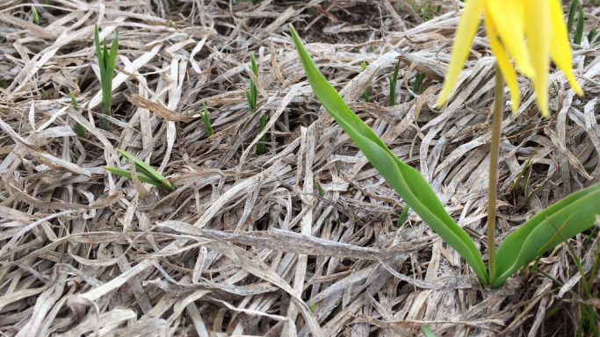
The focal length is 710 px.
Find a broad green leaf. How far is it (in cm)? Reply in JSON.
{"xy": [392, 168], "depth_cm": 23.4}
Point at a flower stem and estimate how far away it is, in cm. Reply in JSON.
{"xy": [495, 173], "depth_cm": 22.4}
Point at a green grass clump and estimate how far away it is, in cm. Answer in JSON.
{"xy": [106, 74], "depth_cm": 33.8}
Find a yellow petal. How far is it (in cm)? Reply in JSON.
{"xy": [538, 15], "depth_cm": 18.0}
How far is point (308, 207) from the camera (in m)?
0.302
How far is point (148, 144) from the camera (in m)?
0.340
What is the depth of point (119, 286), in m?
0.266
